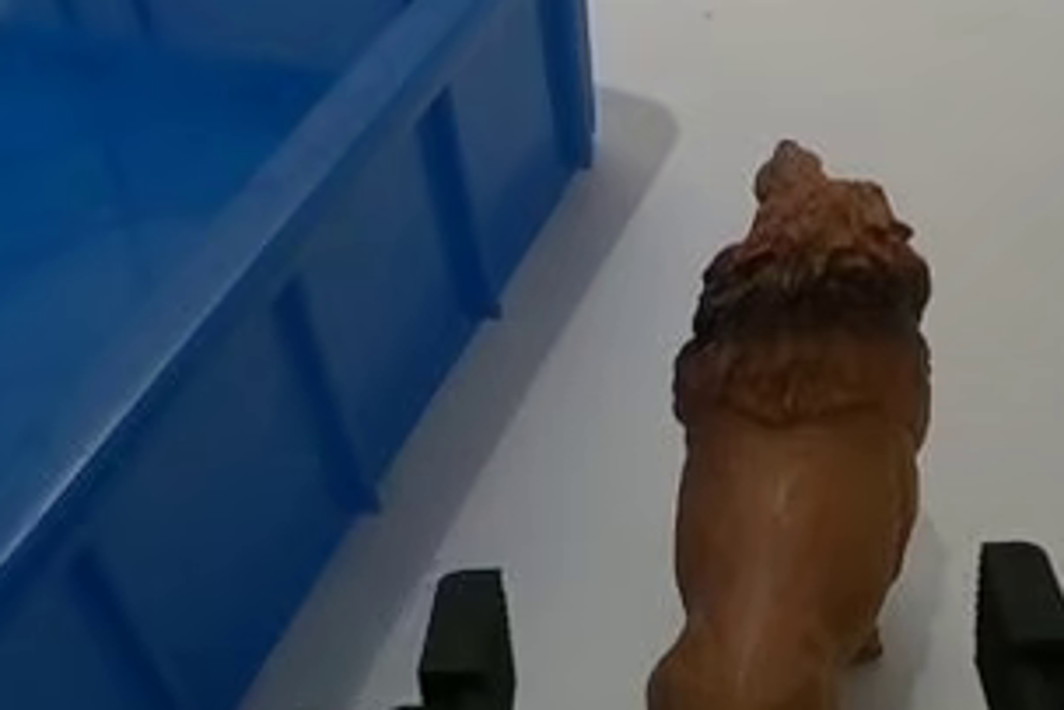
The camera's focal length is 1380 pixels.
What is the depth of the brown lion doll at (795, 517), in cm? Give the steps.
Physical span ≈ 3.0 cm
Opposite edges: (676, 508), (914, 526)
Span in the image = √((914 - 676)² + (526 - 508)²) = 239 px
Depth = focal length · physical span / span in the image = 1380 · 3.0 / 239 = 17.3 cm
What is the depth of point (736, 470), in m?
0.169
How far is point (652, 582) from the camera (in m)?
0.220
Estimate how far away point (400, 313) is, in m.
0.225
